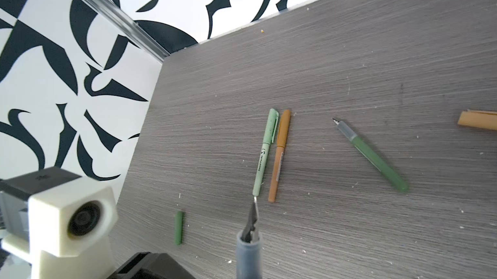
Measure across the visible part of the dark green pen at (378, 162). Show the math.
True span ≈ 12.1 cm
Endpoints: (334, 118), (407, 191)
Apparent span = √((407 - 334)² + (191 - 118)²) = 103 px
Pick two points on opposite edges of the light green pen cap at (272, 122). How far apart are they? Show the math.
True span ≈ 5.6 cm
Endpoints: (268, 143), (275, 109)
Apparent span = √((275 - 268)² + (143 - 109)²) = 35 px
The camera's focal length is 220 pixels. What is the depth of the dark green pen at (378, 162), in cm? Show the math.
Distance from the camera = focal length × true span / apparent span = 220 × 12.1 / 103 = 25.8 cm
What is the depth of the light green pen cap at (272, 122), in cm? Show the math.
Distance from the camera = focal length × true span / apparent span = 220 × 5.6 / 35 = 35.2 cm
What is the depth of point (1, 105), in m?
0.45
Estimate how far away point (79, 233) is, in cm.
11.8
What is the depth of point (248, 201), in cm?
35.2
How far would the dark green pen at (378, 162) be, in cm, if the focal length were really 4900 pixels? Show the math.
Distance from the camera = focal length × true span / apparent span = 4900 × 12.1 / 103 = 575.6 cm
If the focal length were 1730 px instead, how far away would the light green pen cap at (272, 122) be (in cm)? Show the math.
Distance from the camera = focal length × true span / apparent span = 1730 × 5.6 / 35 = 276.8 cm
